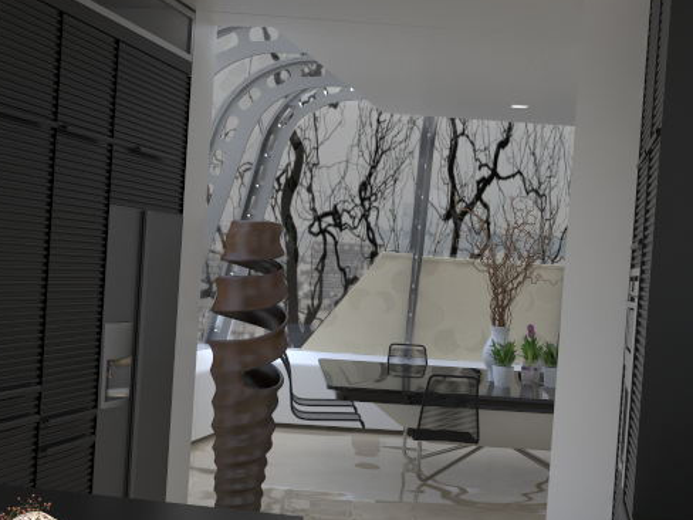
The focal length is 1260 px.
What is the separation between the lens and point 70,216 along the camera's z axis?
17.6ft

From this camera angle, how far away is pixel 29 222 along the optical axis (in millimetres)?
4989

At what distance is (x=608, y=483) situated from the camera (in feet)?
17.7

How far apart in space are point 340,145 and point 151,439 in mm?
5931

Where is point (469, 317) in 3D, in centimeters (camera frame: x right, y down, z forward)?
(121, 57, 1244)

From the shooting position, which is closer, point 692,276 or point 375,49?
point 692,276

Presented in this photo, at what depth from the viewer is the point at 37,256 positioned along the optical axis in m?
5.09

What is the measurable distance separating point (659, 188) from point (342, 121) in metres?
8.00

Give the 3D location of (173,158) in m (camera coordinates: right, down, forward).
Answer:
(-0.89, -0.52, 6.51)

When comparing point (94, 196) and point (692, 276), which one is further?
point (94, 196)

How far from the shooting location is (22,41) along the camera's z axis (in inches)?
191

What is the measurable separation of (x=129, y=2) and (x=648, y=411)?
12.7ft

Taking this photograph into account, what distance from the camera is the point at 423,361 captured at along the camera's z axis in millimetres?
12273

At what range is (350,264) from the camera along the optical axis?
40.4 ft

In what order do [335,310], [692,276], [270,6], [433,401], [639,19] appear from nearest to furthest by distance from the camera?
[692,276]
[639,19]
[270,6]
[433,401]
[335,310]

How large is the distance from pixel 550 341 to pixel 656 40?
796 cm

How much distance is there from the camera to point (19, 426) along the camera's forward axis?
5006 millimetres

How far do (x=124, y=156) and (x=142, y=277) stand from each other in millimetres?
640

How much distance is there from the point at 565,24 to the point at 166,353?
2688 mm

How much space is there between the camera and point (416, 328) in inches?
491

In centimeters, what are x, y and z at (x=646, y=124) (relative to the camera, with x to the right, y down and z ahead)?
(120, -54, 508)

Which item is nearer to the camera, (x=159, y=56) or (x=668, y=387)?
(x=668, y=387)

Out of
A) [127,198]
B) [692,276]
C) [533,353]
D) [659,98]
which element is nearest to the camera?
[692,276]
